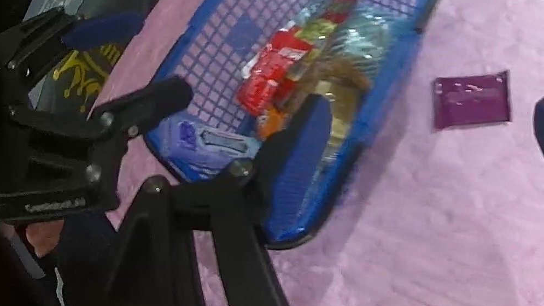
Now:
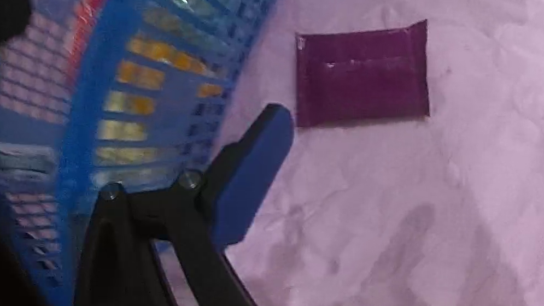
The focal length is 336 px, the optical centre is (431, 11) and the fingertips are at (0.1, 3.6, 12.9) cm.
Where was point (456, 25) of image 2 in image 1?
[523, 73]
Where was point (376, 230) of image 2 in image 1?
[480, 189]
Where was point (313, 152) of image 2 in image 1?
[442, 143]
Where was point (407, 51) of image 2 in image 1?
[498, 87]
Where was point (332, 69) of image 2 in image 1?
[454, 96]
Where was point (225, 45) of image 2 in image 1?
[390, 79]
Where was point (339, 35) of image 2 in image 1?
[459, 78]
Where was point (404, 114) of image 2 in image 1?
[495, 121]
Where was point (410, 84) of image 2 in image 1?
[500, 105]
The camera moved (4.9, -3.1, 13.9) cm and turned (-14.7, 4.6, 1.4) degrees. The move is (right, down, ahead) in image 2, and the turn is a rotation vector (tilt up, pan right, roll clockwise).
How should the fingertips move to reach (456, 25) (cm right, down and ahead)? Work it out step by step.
In image 1: (523, 73)
Lens distortion: too large to triangulate
Estimated depth ~ 18.2 cm
Right of the camera = (x - centre x) * depth / focal length = (456 - 431) * 18.2 / 336 = 1.4 cm
Down from the camera = (y - centre y) * depth / focal length = (25 - 11) * 18.2 / 336 = 0.8 cm
Offset = (right, down, depth) - fingertips = (1.4, 0.8, 18.2) - (0.1, 3.6, 12.9) = (1.3, -2.8, 5.3) cm
Would closing now pinch that exact spot? no
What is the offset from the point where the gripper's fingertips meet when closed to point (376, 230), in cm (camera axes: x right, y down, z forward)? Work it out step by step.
In image 1: (480, 189)
Lens distortion: large, but it has little effect on this depth
With the camera's turn undone = (480, 189) rotated by (14.7, -4.6, -1.4) degrees = (452, 88)
Shift in y = 88 - 230 = -142 px
Pixels from centre = 88 - 11 = 77 px
Depth = (focal length * move down - pixels from centre * move ahead) / shift = (336 * (-3.1) - 77 * 13.9) / (-142) = (-1041.6 - 1070.3) / (-142) = -2111.9 / (-142) = 14.9 cm
Right of the camera ~ -2.9 cm
Down from the camera ~ 11.7 cm
Offset = (right, down, depth) - fingertips = (-2.9, 11.7, 14.9) - (0.1, 3.6, 12.9) = (-3.0, 8.1, 2.0) cm
Would closing now pinch that exact spot? no
